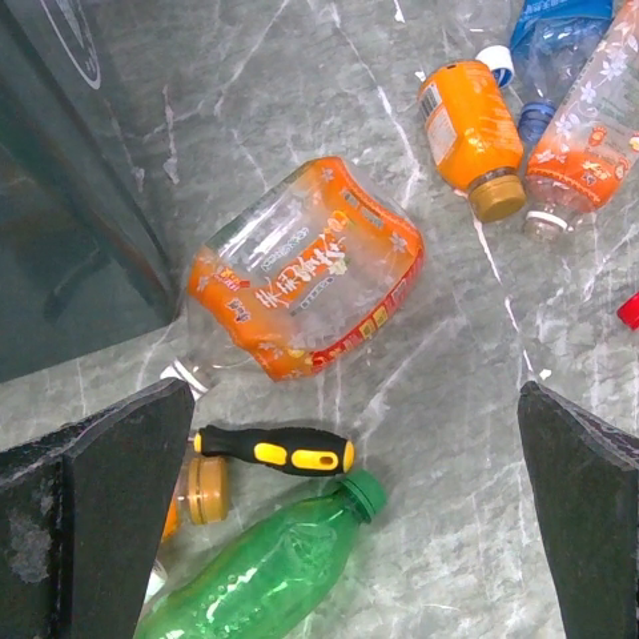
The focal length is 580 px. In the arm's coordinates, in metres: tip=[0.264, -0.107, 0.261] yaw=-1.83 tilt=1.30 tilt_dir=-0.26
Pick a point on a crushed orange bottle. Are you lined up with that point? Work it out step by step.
Crushed orange bottle: pixel (308, 274)
Where the gripper would land, going straight down: (360, 493)
Error right in the image ≈ -0.039 m
Error up in the image ≈ 0.138 m
Image right, in the arm's axes = (cos(yaw), sin(yaw)) = (cos(-1.83), sin(-1.83)) = (-0.256, -0.967)
Image up, in the arm's axes = (-sin(yaw), cos(yaw)) = (0.967, -0.256)
Move = error right · image right + error up · image up = -0.039 · (-0.256, -0.967) + 0.138 · (0.967, -0.256) = (0.143, 0.002) m
Goal = tip + move = (0.264, -0.107) + (0.143, 0.002) = (0.407, -0.105) m
Distance to move = √(0.143² + 0.002²) = 0.143 m
Lined up (within 0.02 m)? 0.143 ≥ 0.02, so no
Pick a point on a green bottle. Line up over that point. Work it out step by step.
Green bottle: pixel (266, 573)
Where the gripper would land, going straight down: (360, 493)
Error right in the image ≈ -0.051 m
Error up in the image ≈ -0.046 m
Image right, in the arm's axes = (cos(yaw), sin(yaw)) = (cos(-1.83), sin(-1.83)) = (-0.256, -0.967)
Image up, in the arm's axes = (-sin(yaw), cos(yaw)) = (0.967, -0.256)
Move = error right · image right + error up · image up = -0.051 · (-0.256, -0.967) + (-0.046) · (0.967, -0.256) = (-0.031, 0.061) m
Goal = tip + move = (0.264, -0.107) + (-0.031, 0.061) = (0.233, -0.046) m
Distance to move = √((-0.031)² + 0.061²) = 0.068 m
Already lined up (within 0.02 m)? 0.068 ≥ 0.02, so no
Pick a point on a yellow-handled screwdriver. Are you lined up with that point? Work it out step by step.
Yellow-handled screwdriver: pixel (272, 450)
Where the gripper would land, going straight down: (360, 493)
Error right in the image ≈ -0.056 m
Error up in the image ≈ 0.025 m
Image right, in the arm's axes = (cos(yaw), sin(yaw)) = (cos(-1.83), sin(-1.83)) = (-0.256, -0.967)
Image up, in the arm's axes = (-sin(yaw), cos(yaw)) = (0.967, -0.256)
Move = error right · image right + error up · image up = -0.056 · (-0.256, -0.967) + 0.025 · (0.967, -0.256) = (0.039, 0.048) m
Goal = tip + move = (0.264, -0.107) + (0.039, 0.048) = (0.303, -0.059) m
Distance to move = √(0.039² + 0.048²) = 0.062 m
Lined up (within 0.02 m)? 0.062 ≥ 0.02, so no
